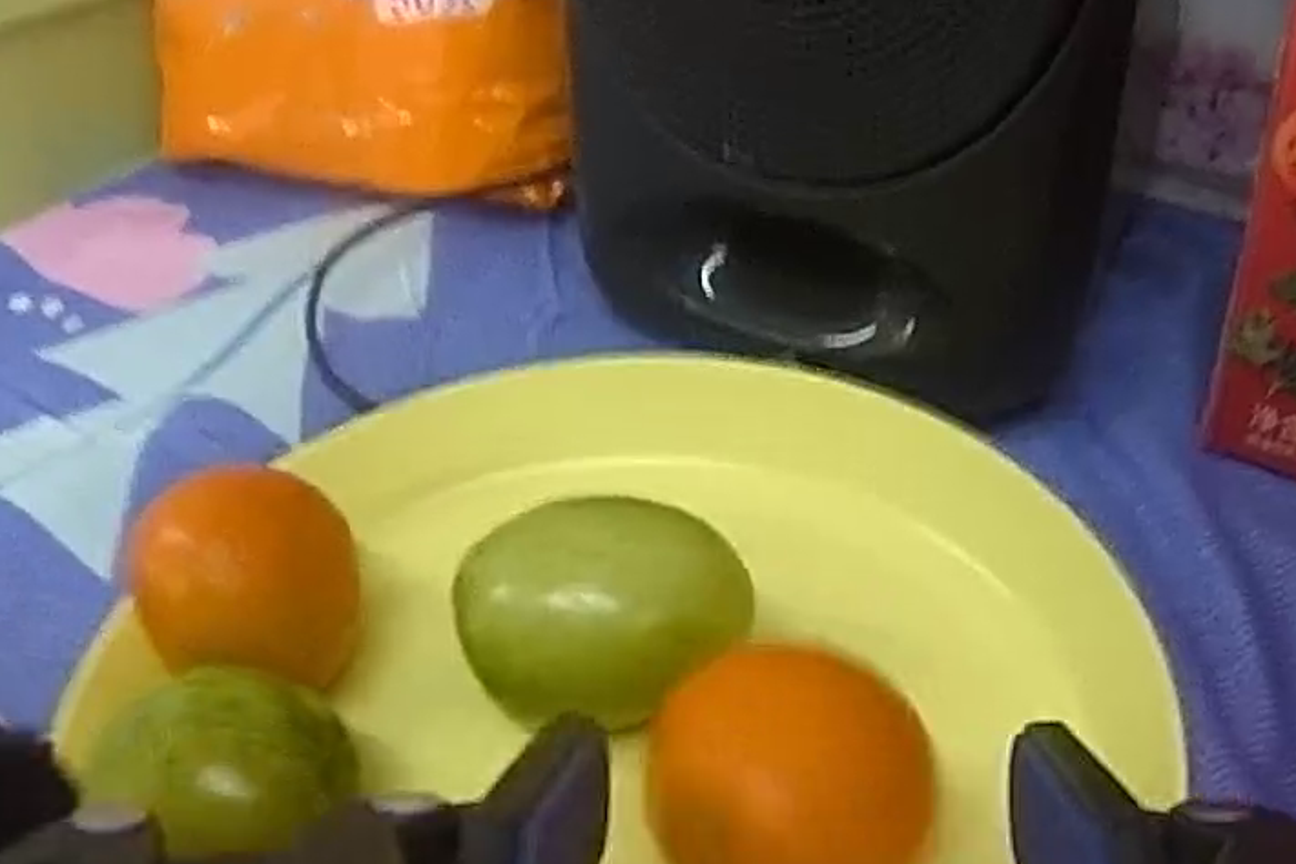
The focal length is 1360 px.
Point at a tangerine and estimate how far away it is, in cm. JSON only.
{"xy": [792, 790], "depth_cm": 17.6}
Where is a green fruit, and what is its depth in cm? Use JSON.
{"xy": [580, 609], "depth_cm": 20.4}
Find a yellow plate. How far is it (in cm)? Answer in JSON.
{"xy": [894, 542], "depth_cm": 24.8}
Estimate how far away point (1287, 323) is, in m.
0.256
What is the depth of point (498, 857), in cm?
9.7
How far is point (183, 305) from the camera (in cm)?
32.9
